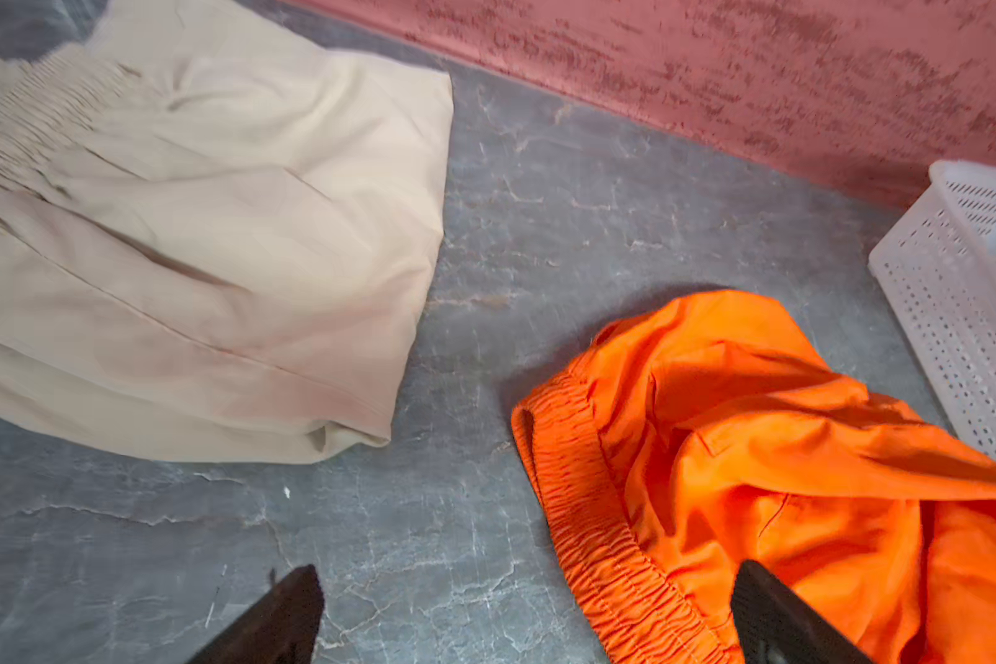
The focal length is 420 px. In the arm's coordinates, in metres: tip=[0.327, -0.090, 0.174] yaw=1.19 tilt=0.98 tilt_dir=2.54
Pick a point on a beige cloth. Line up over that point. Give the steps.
Beige cloth: at (189, 188)
Going straight down, the gripper lands at: (432, 586)
Gap right in the picture ≈ -0.162 m
Gap up in the picture ≈ 0.194 m
Picture right, in the arm's axes = (cos(yaw), sin(yaw)) = (cos(1.19), sin(1.19)) = (0.372, 0.928)
Picture up, in the arm's axes = (-sin(yaw), cos(yaw)) = (-0.928, 0.372)
Move = gap right * picture right + gap up * picture up = -0.162 * (0.372, 0.928) + 0.194 * (-0.928, 0.372) = (-0.240, -0.078) m
Goal = tip + move = (0.327, -0.090) + (-0.240, -0.078) = (0.087, -0.168) m
Length of the move = sqrt((-0.240)^2 + (-0.078)^2) = 0.252 m
Lined up before the move (within 0.02 m)? 0.252 >= 0.02, so no
